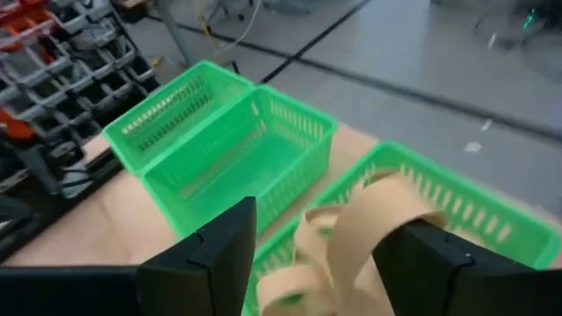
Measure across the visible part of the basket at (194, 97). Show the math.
Physical span ≈ 15.1 cm
Opposite edges: (117, 155), (228, 71)
Span in pixels = sqrt((228 - 117)^2 + (155 - 71)^2) = 139 px
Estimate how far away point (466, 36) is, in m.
1.797
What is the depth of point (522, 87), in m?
1.434
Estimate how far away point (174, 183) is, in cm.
28.4
